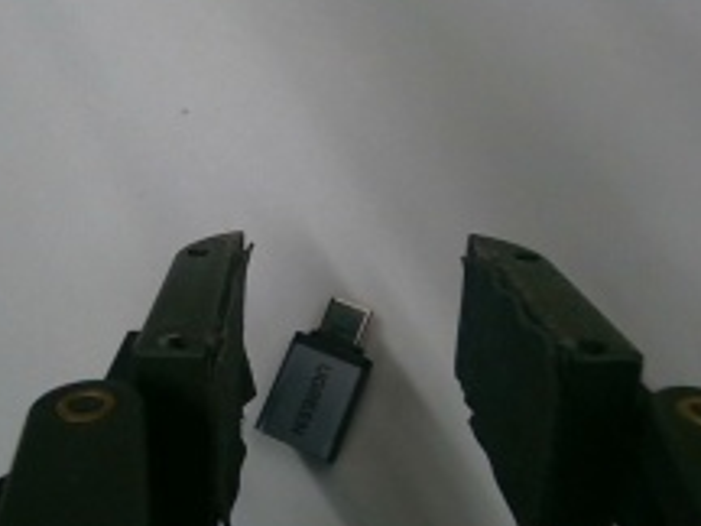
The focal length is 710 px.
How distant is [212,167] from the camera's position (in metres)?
0.14

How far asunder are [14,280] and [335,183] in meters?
0.07

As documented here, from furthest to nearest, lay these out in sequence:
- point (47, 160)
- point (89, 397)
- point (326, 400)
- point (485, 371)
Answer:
point (47, 160)
point (326, 400)
point (485, 371)
point (89, 397)

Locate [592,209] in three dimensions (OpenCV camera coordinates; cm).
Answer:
(4.5, -1.0, 13.6)

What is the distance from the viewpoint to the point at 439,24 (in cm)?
14.8

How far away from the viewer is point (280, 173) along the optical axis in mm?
139

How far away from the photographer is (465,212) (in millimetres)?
136

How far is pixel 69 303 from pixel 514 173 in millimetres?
89

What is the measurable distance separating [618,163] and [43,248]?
113mm

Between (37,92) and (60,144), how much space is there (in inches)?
0.56

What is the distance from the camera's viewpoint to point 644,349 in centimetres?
12.9

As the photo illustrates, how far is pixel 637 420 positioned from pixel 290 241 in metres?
0.08

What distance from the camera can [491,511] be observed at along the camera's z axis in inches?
4.76

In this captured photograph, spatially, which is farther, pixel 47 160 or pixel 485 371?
pixel 47 160

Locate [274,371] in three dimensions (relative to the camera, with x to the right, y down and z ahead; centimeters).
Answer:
(-1.4, 2.0, 12.8)

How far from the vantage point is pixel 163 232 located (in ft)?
0.44

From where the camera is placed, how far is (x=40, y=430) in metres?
0.06

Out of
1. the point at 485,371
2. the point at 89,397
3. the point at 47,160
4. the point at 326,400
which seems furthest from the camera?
the point at 47,160

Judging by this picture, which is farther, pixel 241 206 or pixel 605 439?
pixel 241 206

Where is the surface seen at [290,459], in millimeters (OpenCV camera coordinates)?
(-11, 34, 123)

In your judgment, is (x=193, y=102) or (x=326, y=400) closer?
(x=326, y=400)

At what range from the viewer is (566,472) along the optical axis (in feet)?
0.24

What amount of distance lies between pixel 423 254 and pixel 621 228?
37mm
